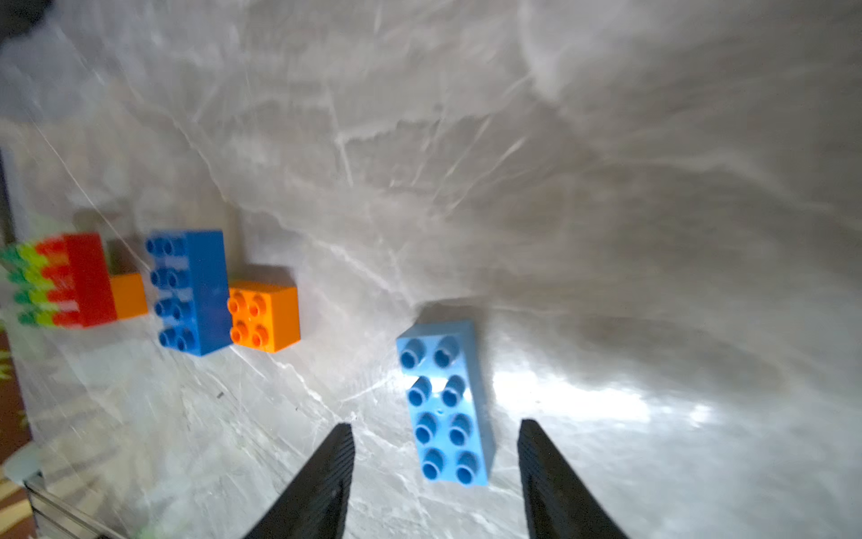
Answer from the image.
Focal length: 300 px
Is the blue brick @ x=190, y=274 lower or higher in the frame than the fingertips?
higher

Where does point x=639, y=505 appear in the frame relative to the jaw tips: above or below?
below

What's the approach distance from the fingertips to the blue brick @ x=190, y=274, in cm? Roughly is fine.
8 cm

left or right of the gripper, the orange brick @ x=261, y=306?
left

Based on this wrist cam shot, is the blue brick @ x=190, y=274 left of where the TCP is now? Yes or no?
yes

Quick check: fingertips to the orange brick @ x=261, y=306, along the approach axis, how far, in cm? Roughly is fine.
8 cm

